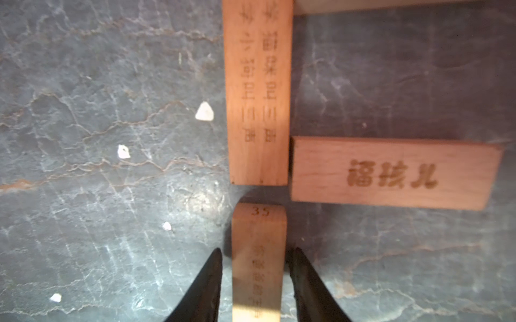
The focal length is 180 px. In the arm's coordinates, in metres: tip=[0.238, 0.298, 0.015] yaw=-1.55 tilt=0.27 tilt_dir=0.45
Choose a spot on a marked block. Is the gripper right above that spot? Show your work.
Marked block: at (258, 224)
Spot straight below the gripper: (256, 261)
Error right in the picture ≈ 0.003 m
Error up in the picture ≈ 0.026 m
Picture right, in the arm's axes = (cos(yaw), sin(yaw)) = (cos(-1.55), sin(-1.55)) = (0.021, -1.000)
Picture up, in the arm's axes = (-sin(yaw), cos(yaw)) = (1.000, 0.021)
Move = error right × picture right + error up × picture up = 0.003 × (0.021, -1.000) + 0.026 × (1.000, 0.021) = (0.026, -0.002) m
Goal = tip + move = (0.238, 0.298) + (0.026, -0.002) = (0.264, 0.296) m
Length of the move = √(0.026² + (-0.002)²) = 0.026 m
Lined up (within 0.02 m)? 0.026 ≥ 0.02, so no
